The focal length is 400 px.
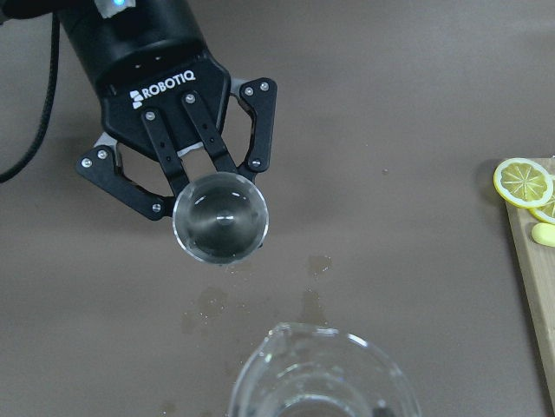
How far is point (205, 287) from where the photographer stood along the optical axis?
39.5 centimetres

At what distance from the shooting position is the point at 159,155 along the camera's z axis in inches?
9.40

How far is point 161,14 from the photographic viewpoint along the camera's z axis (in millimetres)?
219

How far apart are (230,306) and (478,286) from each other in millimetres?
251

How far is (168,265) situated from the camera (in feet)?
1.313

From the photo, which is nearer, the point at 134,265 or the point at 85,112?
the point at 134,265

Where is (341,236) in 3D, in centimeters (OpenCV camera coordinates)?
(6.6, 3.1, 41.9)

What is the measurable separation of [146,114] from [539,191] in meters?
0.396

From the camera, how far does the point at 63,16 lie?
22.4cm

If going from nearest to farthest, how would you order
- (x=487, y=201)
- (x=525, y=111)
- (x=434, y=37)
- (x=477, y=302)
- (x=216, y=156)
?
(x=216, y=156) → (x=477, y=302) → (x=487, y=201) → (x=525, y=111) → (x=434, y=37)

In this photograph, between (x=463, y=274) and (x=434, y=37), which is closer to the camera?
(x=463, y=274)

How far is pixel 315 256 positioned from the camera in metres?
0.411

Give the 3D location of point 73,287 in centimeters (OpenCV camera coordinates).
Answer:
(-19.9, 7.7, 38.8)

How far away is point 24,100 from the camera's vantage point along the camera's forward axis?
0.458m

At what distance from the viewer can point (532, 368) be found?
38.2cm

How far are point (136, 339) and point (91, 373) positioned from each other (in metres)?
0.047

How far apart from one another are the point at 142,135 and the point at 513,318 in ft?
1.262

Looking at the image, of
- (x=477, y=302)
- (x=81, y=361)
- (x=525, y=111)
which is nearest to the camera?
(x=81, y=361)

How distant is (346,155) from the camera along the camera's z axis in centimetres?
45.2

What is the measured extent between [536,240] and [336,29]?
0.339m

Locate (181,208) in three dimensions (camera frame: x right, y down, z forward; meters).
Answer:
(-0.049, 0.001, 0.203)

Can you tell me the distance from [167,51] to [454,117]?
370mm

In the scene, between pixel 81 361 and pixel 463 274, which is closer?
pixel 81 361
